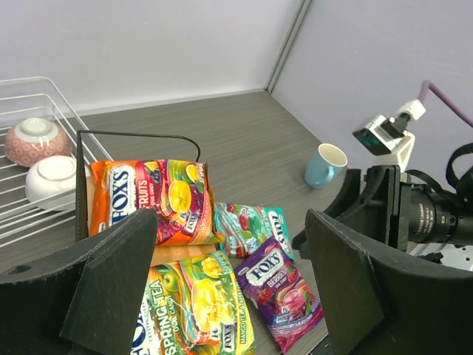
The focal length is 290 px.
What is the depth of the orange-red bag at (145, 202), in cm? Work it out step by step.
Physical size ≈ 15.3 cm
Edge pixels: (93, 202), (213, 202)
Size in pixels = 213 - 93 = 120 px
Depth = focal length * physical size / size in pixels = 290 * 15.3 / 120 = 37.0 cm
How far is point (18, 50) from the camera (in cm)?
55.8
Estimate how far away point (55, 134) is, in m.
0.56
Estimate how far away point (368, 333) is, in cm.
8.0
